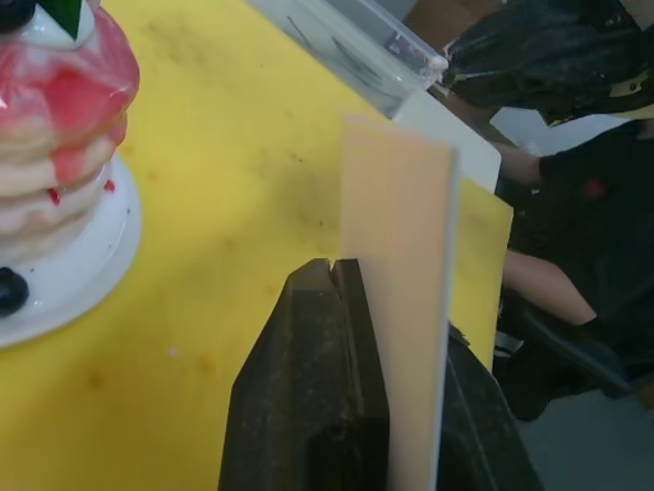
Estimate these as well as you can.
**the camera and point (x=21, y=220) less than 11 inches apart?
Options: Yes | No**
Yes

**the camera and point (x=78, y=174) less than 7.9 inches apart?
Options: No | Yes**
Yes

**the camera and point (x=226, y=74) less than 24 inches apart?
Options: No | Yes**
Yes

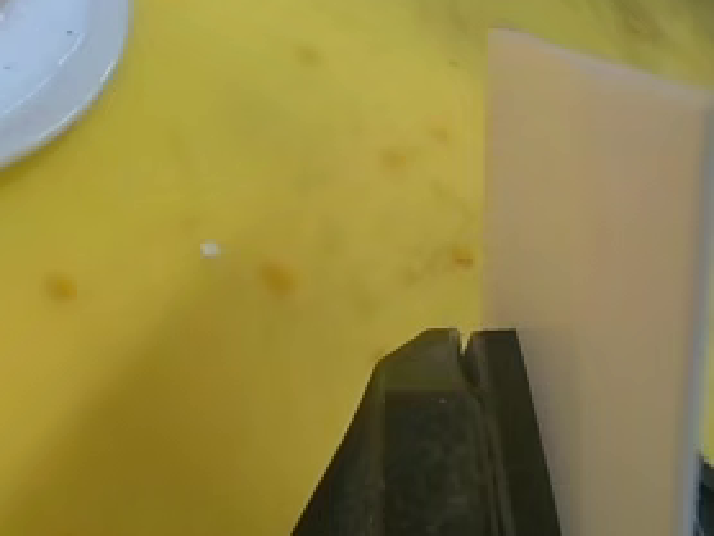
**the camera and point (x=65, y=285) less than 10 inches apart?
Options: Yes | No**
Yes

**the camera and point (x=86, y=465) less than 8.4 inches apart?
Options: Yes | No**
Yes

**the camera and point (x=137, y=219) less than 9 inches apart?
Options: No | Yes**
Yes

